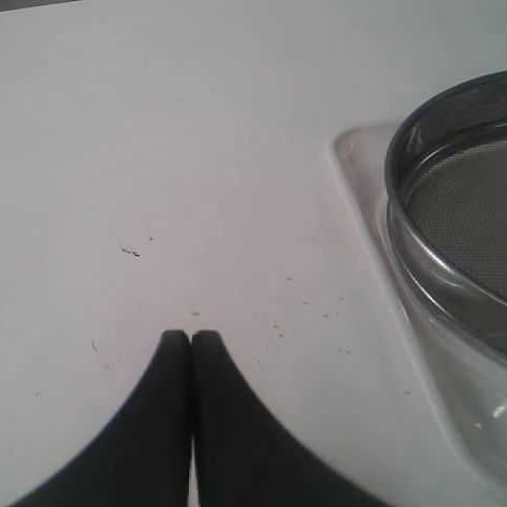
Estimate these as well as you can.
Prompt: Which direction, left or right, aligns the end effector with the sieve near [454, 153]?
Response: right

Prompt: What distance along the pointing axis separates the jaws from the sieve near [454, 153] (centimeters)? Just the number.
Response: 23.0

